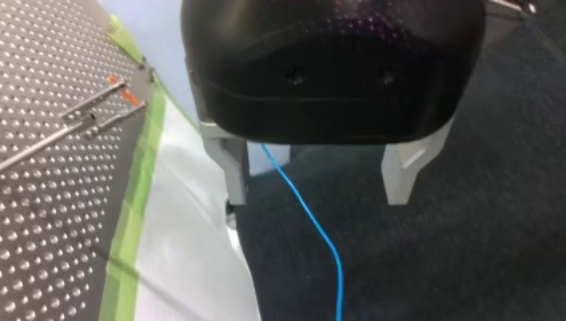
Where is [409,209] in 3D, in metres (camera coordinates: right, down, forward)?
(0.241, 0.071, 0.807)

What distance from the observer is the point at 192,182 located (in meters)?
0.78

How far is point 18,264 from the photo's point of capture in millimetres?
358

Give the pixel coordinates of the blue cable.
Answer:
(314, 222)

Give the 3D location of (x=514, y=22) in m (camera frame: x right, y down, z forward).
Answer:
(0.663, -0.441, 1.187)

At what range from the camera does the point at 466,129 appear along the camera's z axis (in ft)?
2.69

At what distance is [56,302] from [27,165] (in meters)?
0.14

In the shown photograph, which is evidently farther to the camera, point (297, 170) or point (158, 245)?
point (297, 170)

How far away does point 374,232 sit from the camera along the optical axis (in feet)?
2.67

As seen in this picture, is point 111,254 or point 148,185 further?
point 148,185

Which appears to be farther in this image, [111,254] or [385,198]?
[385,198]

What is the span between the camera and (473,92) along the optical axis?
84.4 cm

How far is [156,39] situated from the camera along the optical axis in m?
0.88

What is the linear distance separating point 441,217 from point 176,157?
1.677 feet

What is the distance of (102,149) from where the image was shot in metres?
0.54

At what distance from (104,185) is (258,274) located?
1.437 ft

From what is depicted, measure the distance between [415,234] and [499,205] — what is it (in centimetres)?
15.7

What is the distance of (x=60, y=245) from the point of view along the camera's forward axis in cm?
41.0
